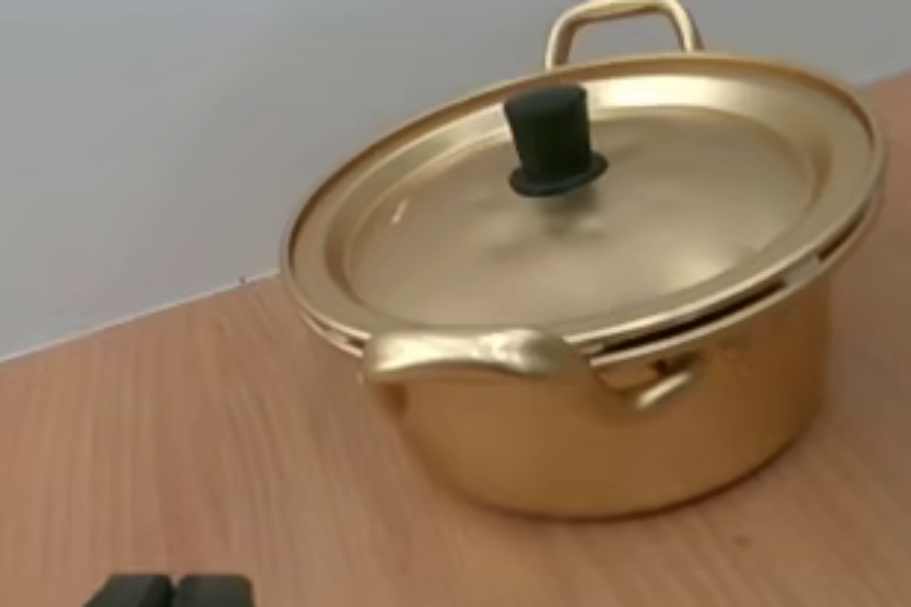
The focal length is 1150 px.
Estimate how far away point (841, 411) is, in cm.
32.6
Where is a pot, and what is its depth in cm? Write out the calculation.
Location: (570, 272)
Endpoints: (398, 419), (861, 104)
Apparent size = sqrt((861 - 398)^2 + (419 - 104)^2) = 560 px
Real size ≈ 15.4 cm
Depth = focal length * real size / apparent size = 1150 * 15.4 / 560 = 31.6 cm
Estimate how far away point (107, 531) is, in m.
0.383
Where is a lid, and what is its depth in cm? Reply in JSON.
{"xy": [605, 204], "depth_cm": 31.0}
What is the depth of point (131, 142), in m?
0.471
